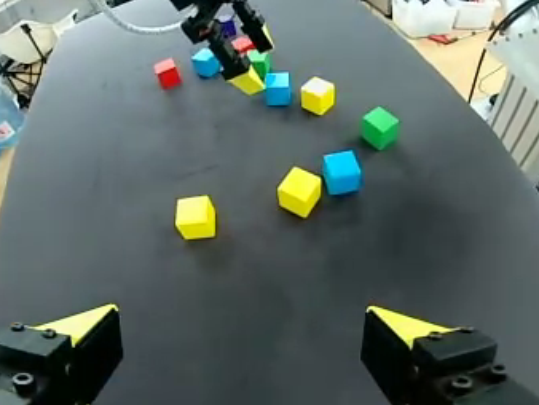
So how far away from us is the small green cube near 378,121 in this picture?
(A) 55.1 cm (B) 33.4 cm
(B) 33.4 cm
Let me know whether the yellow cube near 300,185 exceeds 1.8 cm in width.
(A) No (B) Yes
(B) Yes
